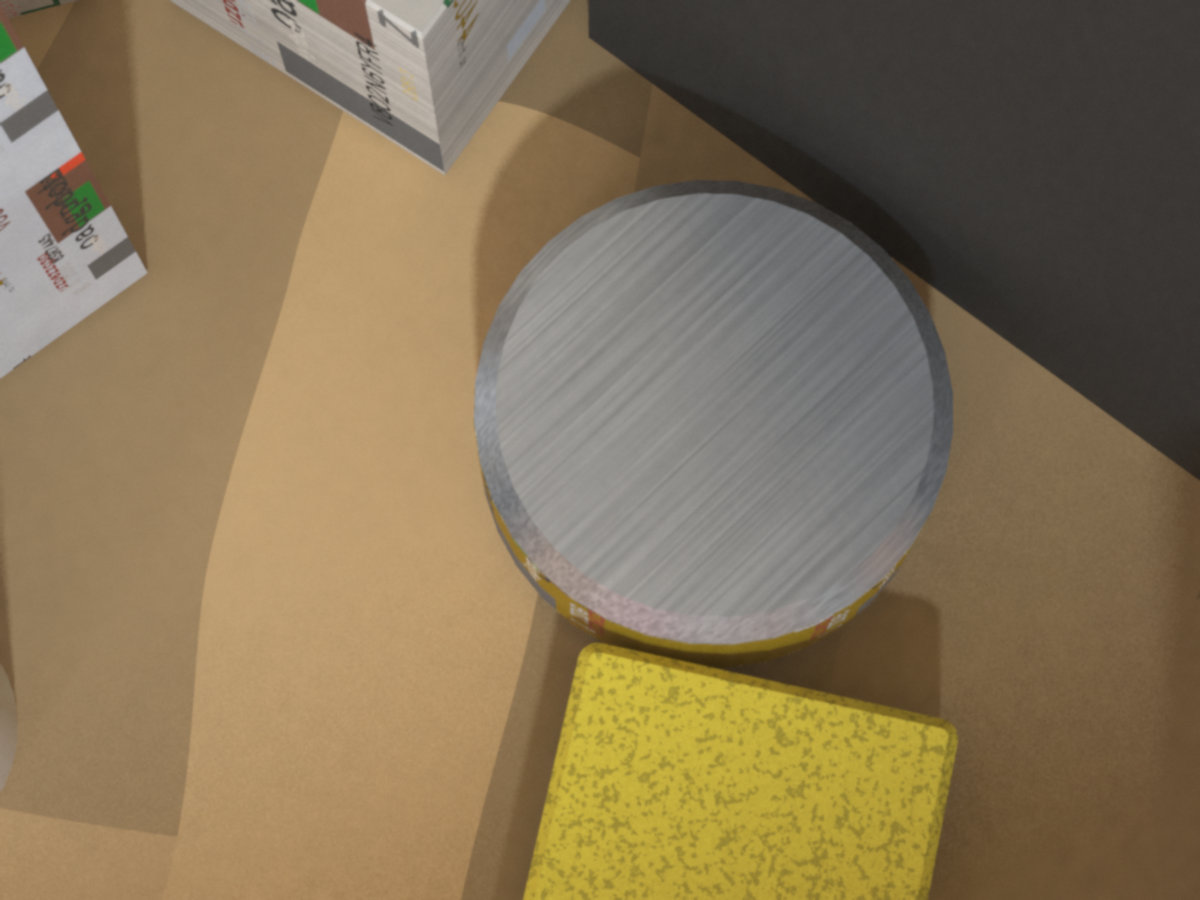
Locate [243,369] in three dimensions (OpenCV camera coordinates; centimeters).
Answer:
(-6.8, -1.5, 49.5)

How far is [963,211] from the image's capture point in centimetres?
45.7

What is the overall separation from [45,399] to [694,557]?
13.2 cm

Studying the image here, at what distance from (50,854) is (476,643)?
0.282 feet

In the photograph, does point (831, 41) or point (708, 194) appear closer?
point (831, 41)

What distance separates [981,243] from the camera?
0.464 m

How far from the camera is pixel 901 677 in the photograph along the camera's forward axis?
48.1 cm

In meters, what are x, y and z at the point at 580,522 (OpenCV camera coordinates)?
(-0.003, 0.013, 0.453)

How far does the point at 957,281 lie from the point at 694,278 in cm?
5.6

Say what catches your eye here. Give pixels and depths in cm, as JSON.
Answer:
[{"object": "can", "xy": [712, 421], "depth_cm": 45.7}]

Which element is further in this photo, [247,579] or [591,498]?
[247,579]

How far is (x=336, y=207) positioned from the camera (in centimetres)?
50.3

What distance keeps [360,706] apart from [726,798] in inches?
2.90

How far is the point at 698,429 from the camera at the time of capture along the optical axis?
0.457 meters

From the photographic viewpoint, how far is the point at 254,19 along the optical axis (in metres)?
0.489

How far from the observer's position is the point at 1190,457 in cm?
48.3

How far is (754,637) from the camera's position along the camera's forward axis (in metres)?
0.451

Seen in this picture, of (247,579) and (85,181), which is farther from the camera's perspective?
(247,579)
